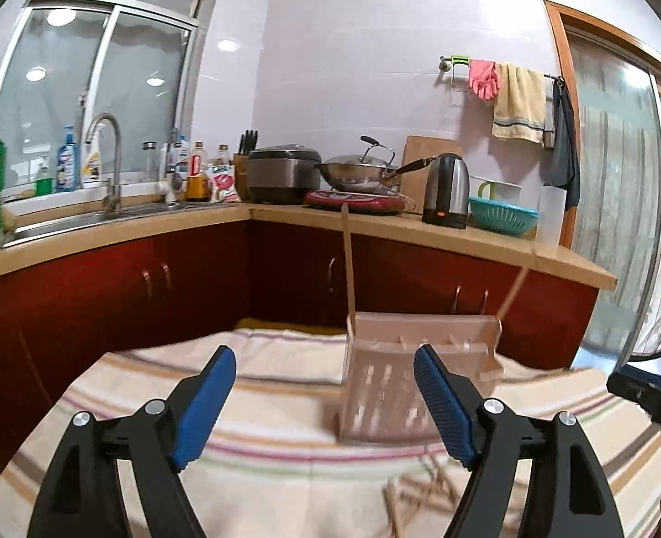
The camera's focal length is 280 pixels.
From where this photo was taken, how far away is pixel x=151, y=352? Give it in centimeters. It's 41.1 cm away.
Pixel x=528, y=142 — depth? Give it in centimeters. 89.4 cm from the camera.
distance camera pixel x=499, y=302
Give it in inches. Its depth is about 24.2 in.
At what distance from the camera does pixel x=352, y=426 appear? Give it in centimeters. I'd say 26.9 cm.
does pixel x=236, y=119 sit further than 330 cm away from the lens No.
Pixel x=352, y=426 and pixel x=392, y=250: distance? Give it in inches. approx 20.4 in
